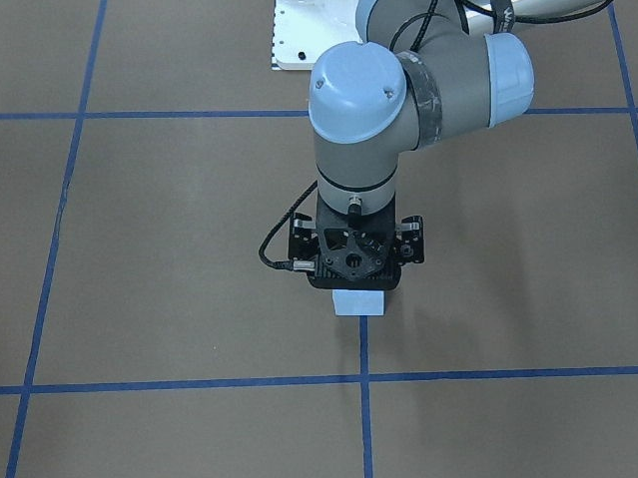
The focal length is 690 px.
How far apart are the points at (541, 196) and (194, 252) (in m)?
0.47
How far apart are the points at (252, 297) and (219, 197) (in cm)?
15.7
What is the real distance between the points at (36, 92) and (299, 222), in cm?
53.3
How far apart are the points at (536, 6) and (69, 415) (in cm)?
68.5
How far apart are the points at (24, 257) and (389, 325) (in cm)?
47.5
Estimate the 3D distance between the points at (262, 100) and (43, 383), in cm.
48.3
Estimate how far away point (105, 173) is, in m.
0.93
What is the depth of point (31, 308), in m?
0.85
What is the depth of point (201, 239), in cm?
90.2
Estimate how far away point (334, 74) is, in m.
0.53
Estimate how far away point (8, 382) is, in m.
0.81
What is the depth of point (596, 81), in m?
1.04
